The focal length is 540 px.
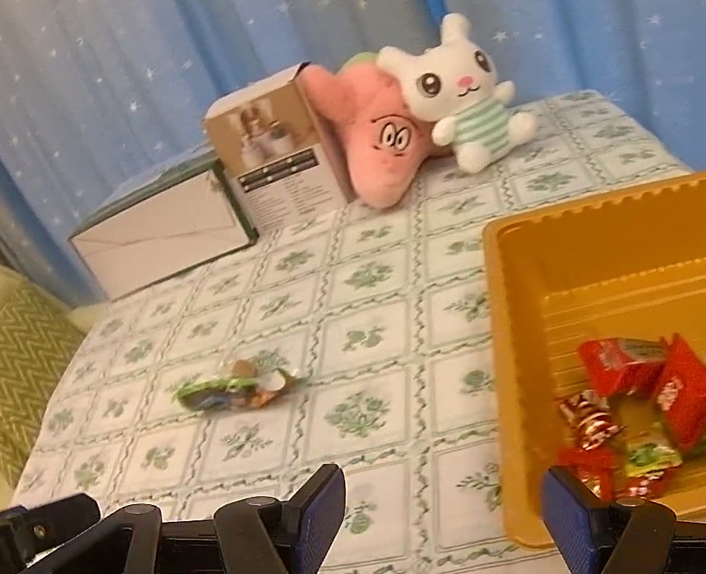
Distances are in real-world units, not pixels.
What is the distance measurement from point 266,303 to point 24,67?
3.421 feet

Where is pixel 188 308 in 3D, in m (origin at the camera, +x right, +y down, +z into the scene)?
(-0.207, 0.023, 0.671)

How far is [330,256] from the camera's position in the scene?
615mm

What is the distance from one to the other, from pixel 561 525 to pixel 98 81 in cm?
123.4

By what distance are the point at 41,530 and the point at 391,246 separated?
44.9cm

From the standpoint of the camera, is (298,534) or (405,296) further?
(405,296)

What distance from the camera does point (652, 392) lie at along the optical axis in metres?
0.289

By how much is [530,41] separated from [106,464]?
778 millimetres

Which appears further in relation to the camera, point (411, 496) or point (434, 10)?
point (434, 10)

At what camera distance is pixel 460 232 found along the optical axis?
541 millimetres

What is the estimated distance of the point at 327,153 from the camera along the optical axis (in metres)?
0.692

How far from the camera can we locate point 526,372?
0.303 metres

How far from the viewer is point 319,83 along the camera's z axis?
65.5 centimetres

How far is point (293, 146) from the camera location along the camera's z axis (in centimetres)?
68.1

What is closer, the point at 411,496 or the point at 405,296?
the point at 411,496

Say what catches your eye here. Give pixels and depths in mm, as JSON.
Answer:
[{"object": "orange tray", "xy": [688, 220], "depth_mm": 368}]

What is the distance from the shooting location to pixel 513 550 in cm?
26.4

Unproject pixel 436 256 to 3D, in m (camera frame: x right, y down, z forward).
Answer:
(0.079, -0.029, 0.525)
